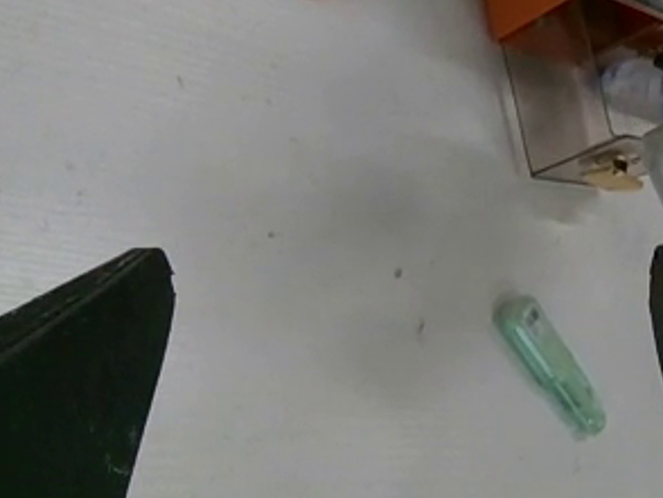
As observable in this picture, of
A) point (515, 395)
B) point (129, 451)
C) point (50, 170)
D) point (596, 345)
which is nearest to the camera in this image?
point (129, 451)

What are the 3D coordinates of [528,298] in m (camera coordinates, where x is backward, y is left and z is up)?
(-0.453, -0.103, -0.025)

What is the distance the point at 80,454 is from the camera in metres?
0.120

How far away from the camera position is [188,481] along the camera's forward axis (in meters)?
0.324

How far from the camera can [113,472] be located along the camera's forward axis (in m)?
0.132

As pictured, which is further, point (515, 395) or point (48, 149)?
point (515, 395)

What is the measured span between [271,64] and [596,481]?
0.270 metres

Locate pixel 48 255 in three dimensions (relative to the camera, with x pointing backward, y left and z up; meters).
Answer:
(-0.316, 0.096, -0.001)

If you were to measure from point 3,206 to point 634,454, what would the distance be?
352 mm

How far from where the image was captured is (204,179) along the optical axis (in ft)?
1.191

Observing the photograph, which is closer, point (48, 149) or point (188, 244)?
point (48, 149)

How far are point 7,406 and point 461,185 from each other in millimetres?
377

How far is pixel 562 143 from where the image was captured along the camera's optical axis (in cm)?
47.5

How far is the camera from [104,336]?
0.418ft

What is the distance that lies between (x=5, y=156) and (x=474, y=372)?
230 millimetres

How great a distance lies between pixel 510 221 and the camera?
1.565 ft

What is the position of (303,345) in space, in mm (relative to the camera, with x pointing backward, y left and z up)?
(-370, 11, -39)

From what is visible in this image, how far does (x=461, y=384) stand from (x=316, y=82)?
0.158m

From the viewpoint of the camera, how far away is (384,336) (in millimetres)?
398

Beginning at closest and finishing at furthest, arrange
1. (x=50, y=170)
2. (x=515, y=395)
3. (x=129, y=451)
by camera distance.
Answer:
(x=129, y=451) < (x=50, y=170) < (x=515, y=395)

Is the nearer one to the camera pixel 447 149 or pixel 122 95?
pixel 122 95

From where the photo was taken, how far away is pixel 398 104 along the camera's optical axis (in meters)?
0.448

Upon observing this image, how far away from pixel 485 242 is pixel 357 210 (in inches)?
3.38
